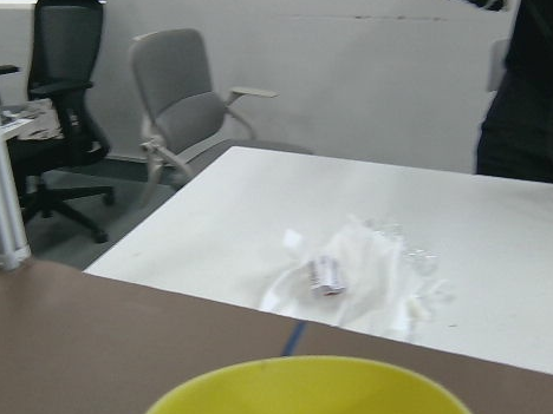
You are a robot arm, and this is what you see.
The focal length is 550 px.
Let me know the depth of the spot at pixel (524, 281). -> 82.4 cm
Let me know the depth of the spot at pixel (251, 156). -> 120.9 cm
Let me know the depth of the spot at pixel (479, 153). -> 128.9 cm
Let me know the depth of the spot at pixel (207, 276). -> 81.3 cm
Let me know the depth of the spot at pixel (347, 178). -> 111.5 cm
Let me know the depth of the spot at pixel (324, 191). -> 106.2 cm
